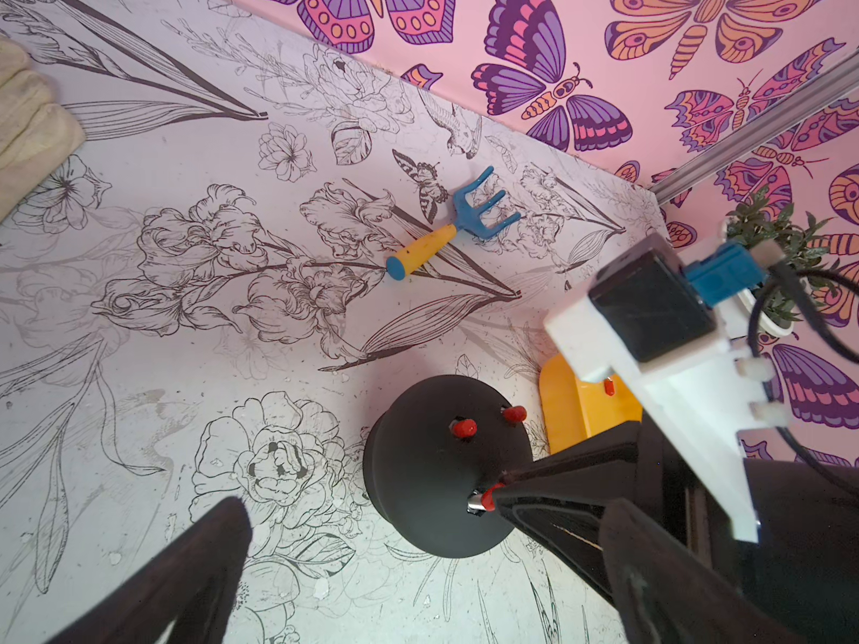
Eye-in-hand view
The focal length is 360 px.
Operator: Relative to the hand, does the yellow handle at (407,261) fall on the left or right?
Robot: left
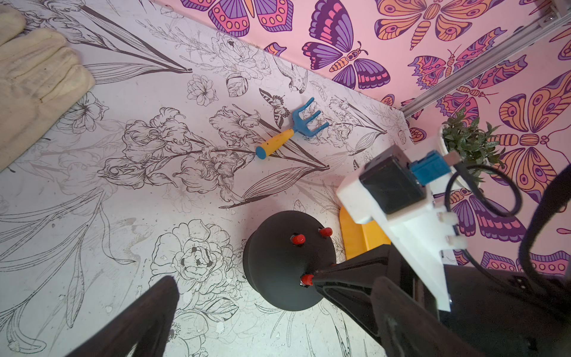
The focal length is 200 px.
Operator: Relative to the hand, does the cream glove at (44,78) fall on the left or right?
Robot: left
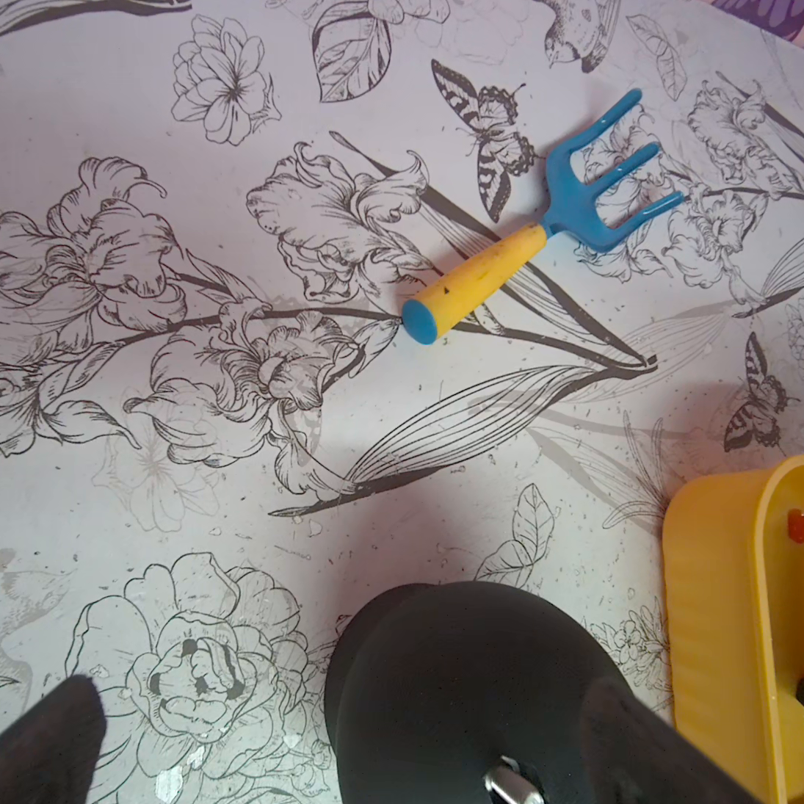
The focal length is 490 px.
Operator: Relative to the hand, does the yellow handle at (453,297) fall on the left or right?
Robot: right
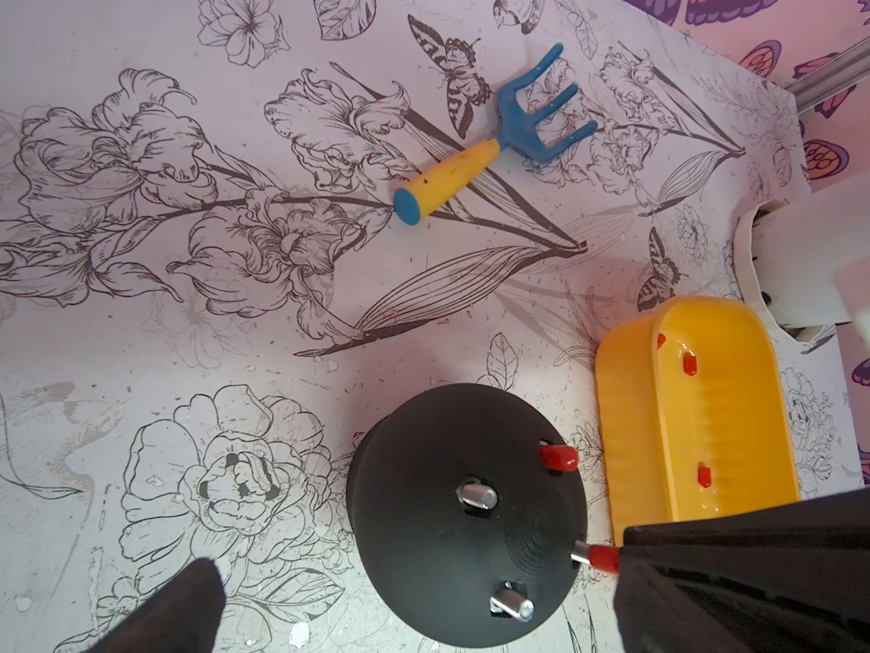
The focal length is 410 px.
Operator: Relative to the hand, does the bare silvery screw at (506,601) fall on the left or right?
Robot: right
